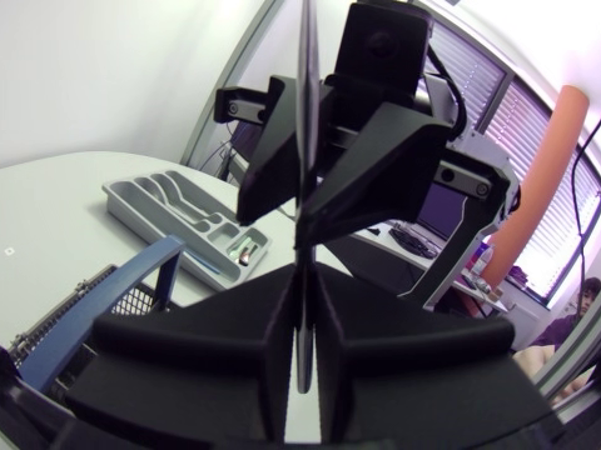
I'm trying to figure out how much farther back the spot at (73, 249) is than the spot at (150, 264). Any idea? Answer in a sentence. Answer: My estimate is 18.9 cm.
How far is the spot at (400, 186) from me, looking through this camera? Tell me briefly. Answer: Roughly 11.4 cm from the viewpoint.
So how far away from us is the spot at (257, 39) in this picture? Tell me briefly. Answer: Close to 82.6 cm.
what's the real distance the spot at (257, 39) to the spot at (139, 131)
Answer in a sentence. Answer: I get 55.5 cm.
